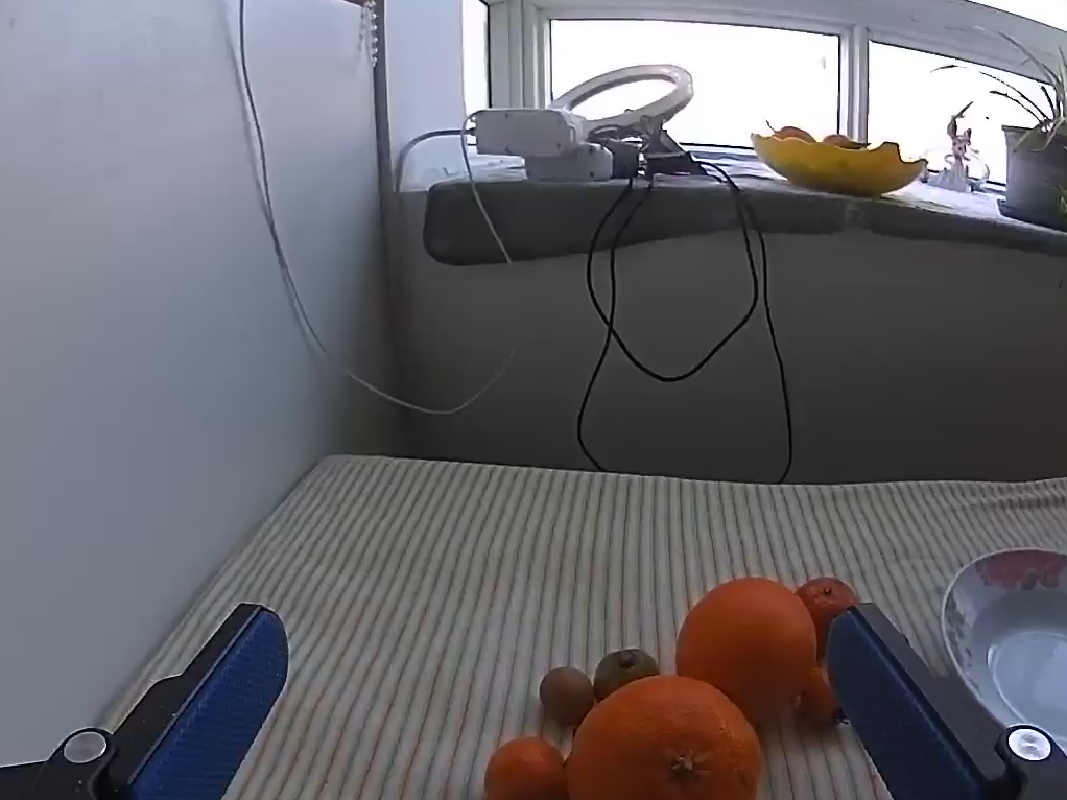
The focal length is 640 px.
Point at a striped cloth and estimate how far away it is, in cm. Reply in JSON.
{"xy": [428, 588], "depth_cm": 36.8}
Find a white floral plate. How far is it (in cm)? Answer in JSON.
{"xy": [1054, 640], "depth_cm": 27.7}
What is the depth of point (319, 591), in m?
0.363
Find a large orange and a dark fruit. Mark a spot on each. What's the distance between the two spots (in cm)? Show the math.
Large orange: at (661, 772), depth ~ 19.4 cm
Dark fruit: at (625, 664), depth ~ 27.9 cm
Gap across the image ~ 0.9 cm
Depth gap = 27.9 - 19.4 = 8.5 cm
Distance = sqrt(gap across the image**2 + depth gap**2) = sqrt(0.9**2 + 8.5**2) = 8.5 cm
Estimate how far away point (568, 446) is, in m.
0.694
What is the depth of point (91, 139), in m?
0.239
